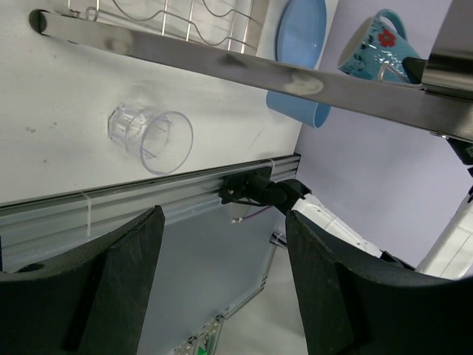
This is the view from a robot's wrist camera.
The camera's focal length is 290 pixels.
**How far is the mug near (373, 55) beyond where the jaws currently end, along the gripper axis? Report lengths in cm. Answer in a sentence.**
Projected onto the approach axis, the distance from the fingertips to the mug near (373, 55) comes to 30.5 cm.

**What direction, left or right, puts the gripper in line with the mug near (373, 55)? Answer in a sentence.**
To line up with the mug near (373, 55), the gripper must shift right.

